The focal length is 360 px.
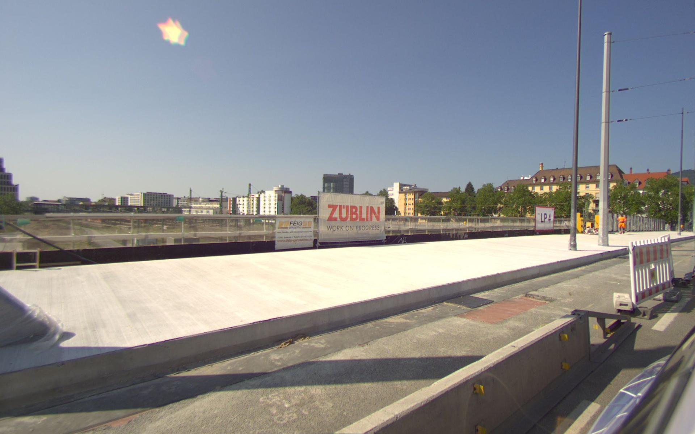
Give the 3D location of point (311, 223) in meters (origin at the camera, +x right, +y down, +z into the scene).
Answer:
(-1.08, 0.36, 12.36)

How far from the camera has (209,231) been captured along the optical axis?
10.1m

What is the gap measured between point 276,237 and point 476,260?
603 centimetres

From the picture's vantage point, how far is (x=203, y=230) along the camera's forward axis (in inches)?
391

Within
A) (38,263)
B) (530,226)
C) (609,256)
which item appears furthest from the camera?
(530,226)

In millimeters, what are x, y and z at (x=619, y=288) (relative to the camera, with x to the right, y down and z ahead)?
(5762, 1506, 7472)

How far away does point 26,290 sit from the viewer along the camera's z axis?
214 inches

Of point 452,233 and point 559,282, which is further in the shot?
point 452,233

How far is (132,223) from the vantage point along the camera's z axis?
29.1 feet

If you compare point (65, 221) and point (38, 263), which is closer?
point (38, 263)

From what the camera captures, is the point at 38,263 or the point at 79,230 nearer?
the point at 38,263

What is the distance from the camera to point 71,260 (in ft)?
26.5

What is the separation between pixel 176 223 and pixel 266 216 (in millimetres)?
2671

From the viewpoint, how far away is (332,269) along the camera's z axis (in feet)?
26.2

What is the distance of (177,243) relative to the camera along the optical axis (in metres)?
9.58

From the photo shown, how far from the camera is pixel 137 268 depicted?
7.33 metres

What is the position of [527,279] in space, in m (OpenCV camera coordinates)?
(4.57, 1.59, 8.90)

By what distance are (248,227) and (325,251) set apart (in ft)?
7.90

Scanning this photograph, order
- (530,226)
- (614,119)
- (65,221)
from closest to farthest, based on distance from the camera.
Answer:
1. (65,221)
2. (614,119)
3. (530,226)

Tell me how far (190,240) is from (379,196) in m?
7.42

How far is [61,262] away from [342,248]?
726cm

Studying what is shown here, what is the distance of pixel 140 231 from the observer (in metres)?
8.95

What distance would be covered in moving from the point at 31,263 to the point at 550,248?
1605 cm
